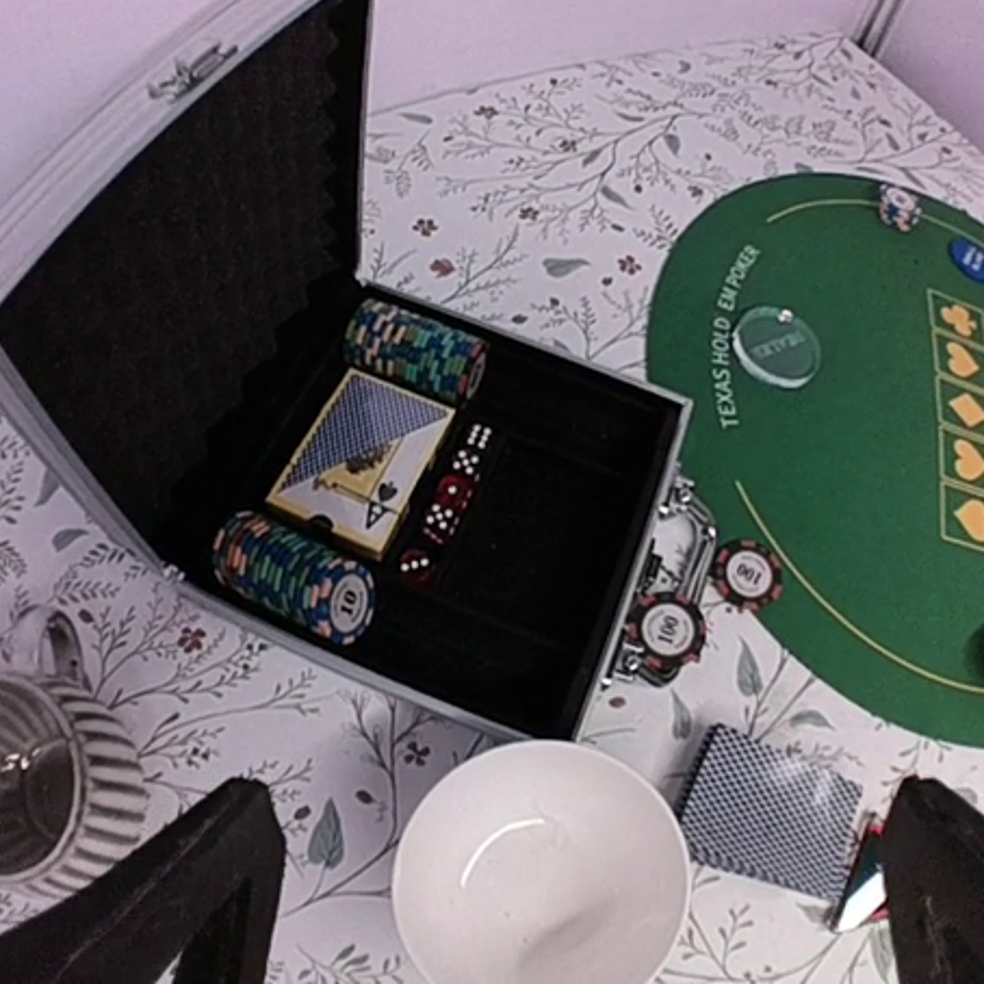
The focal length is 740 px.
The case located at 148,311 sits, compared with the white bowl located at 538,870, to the left in the photo.
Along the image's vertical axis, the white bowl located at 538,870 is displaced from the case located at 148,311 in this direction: down.
